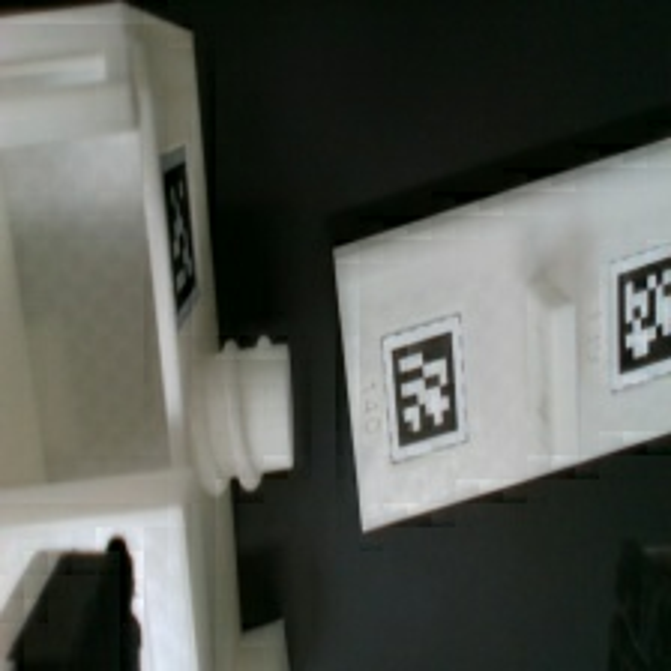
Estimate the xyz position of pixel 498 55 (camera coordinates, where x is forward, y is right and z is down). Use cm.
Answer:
(15.4, 5.1, -5.0)

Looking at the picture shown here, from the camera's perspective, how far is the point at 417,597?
184mm

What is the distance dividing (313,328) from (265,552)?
0.052m

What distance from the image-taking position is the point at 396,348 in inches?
6.10

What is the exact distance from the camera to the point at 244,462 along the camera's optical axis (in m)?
0.129

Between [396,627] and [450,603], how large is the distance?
0.071ft

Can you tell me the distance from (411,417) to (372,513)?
0.023 meters

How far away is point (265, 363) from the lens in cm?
13.0

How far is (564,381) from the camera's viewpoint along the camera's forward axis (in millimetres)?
140

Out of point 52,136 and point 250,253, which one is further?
point 250,253

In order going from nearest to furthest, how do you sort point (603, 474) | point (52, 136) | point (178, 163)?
point (52, 136), point (178, 163), point (603, 474)

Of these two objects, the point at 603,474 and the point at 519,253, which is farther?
the point at 603,474

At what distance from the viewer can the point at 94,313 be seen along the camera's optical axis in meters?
0.159

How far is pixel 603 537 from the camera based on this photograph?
18.3 cm

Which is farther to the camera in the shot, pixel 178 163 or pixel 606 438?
pixel 606 438

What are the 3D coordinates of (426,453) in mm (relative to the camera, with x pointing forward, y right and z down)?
(161, 30, 24)

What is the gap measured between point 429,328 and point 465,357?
14mm

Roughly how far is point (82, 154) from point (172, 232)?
0.052m

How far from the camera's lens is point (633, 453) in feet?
0.583

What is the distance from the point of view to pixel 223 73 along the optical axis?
0.150 m

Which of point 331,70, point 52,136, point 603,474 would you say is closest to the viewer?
point 52,136

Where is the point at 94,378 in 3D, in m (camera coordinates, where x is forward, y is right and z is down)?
(0.162, -0.084, 0.009)

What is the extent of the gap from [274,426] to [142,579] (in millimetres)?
38
